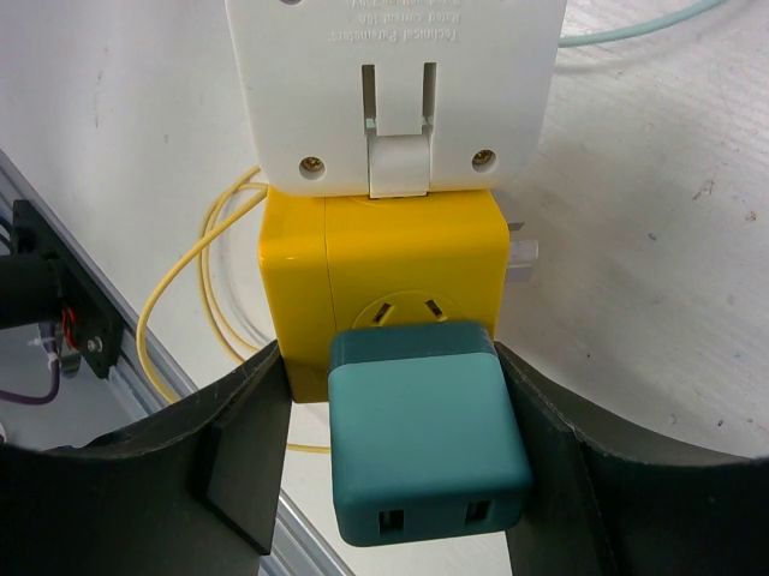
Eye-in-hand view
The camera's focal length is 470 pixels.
84 mm: is the teal plug wider than that?
A. Yes
B. No
B

Taking depth into account, what's the distance between the white adapter near (397,84) and the teal plug near (427,444)?
A. 149 mm
B. 51 mm
C. 72 mm
D. 104 mm
C

Depth estimate for the yellow cube socket, please.
A. 108 mm
B. 75 mm
A

